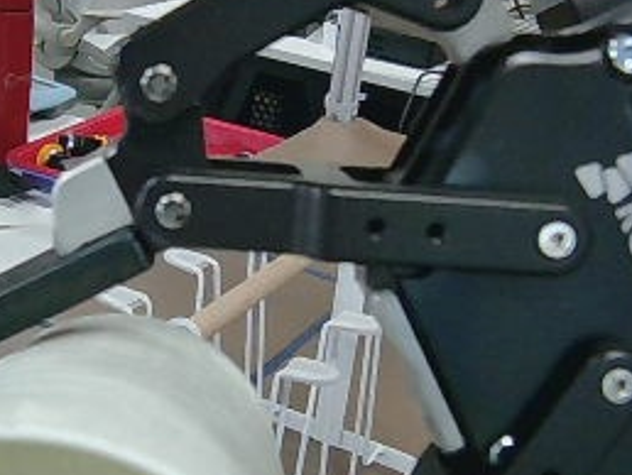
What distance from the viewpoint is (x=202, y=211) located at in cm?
17.0

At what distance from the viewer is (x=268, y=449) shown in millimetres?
188

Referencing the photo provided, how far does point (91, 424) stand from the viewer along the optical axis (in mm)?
147

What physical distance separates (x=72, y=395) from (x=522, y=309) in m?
0.071

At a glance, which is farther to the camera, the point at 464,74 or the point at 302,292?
the point at 302,292

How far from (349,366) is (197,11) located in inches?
20.96

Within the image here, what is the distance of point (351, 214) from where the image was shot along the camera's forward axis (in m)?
0.170

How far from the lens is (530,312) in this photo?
0.181 metres

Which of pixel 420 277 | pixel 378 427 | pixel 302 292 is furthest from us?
pixel 302 292

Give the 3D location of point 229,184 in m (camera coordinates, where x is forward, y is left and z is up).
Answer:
(0.170, 0.013, 0.008)

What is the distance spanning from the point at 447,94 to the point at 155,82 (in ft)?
0.153

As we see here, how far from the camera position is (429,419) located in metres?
0.185

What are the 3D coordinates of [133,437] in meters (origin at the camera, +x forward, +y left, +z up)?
(0.147, 0.024, -0.026)

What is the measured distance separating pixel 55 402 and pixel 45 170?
1.162 metres

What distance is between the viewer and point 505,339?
181 millimetres

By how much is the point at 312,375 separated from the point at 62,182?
36.6 cm

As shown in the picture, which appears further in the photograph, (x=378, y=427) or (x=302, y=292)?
(x=302, y=292)

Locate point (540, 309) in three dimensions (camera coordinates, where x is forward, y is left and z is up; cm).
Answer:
(18.1, -3.5, -1.1)

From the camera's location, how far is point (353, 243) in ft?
0.560

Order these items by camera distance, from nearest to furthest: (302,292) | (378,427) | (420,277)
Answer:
(420,277) → (378,427) → (302,292)

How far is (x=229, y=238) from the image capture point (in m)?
0.171

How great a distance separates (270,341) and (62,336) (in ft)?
2.256

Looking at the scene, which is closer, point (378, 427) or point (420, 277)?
point (420, 277)
